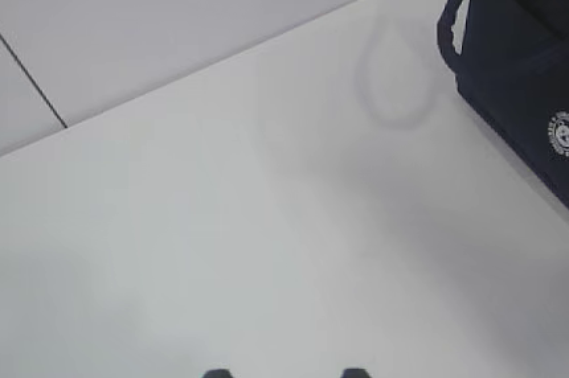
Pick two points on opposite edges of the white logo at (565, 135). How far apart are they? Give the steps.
Physical size: about 3.5 cm
Endpoints: (565, 113), (565, 156)
Apparent size = 156 - 113 = 43 px
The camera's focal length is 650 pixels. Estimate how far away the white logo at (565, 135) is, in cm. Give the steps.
Distance = focal length * physical size / apparent size = 650 * 3.5 / 43 = 52.9 cm
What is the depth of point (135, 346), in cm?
58.1
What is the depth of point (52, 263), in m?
0.661
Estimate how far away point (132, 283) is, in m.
0.621
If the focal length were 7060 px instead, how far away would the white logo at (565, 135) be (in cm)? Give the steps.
Distance = focal length * physical size / apparent size = 7060 * 3.5 / 43 = 574.7 cm
